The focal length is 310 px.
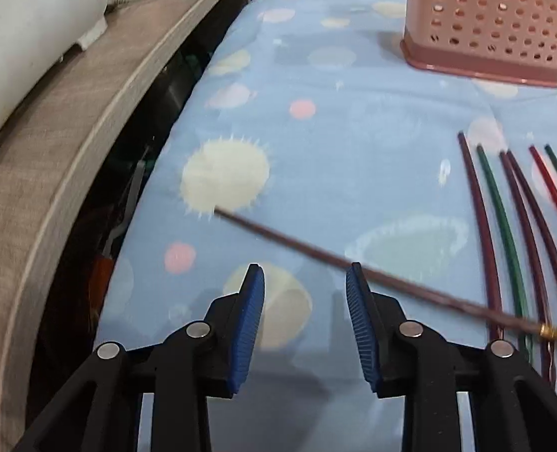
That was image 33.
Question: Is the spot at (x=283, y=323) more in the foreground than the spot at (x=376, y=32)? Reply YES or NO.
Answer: YES

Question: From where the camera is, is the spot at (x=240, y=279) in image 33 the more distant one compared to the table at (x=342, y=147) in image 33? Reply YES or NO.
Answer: NO

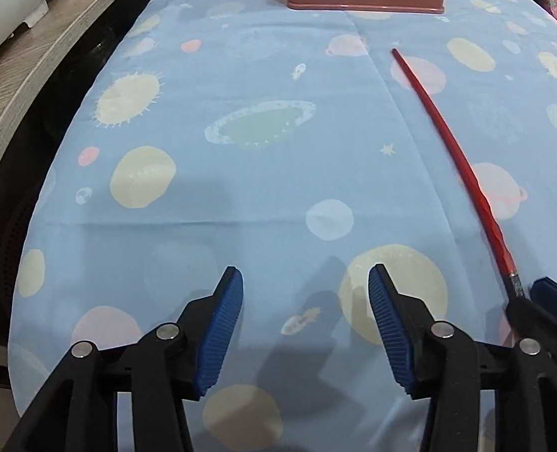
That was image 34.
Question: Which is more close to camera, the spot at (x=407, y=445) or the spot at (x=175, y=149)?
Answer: the spot at (x=407, y=445)

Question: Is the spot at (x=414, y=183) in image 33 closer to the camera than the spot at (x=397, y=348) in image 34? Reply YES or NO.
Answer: NO

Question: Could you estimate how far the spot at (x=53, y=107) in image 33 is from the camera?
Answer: 180 millimetres

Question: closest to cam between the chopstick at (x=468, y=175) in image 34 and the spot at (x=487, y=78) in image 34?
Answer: the chopstick at (x=468, y=175) in image 34

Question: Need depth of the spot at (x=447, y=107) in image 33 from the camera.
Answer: 203 millimetres

